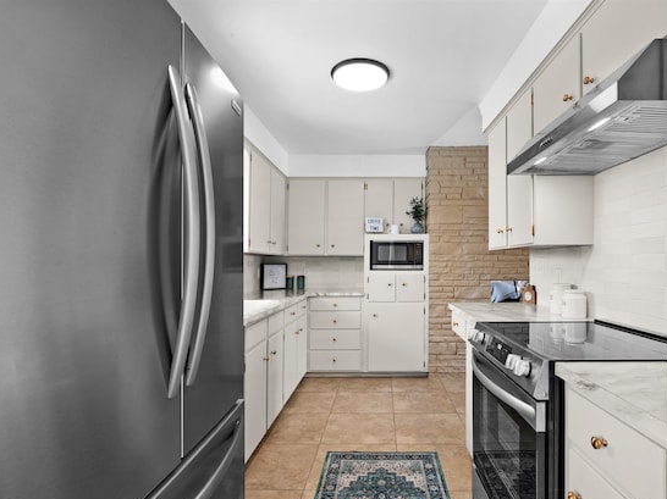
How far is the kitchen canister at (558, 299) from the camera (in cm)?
226.5
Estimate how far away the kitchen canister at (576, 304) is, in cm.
207.8
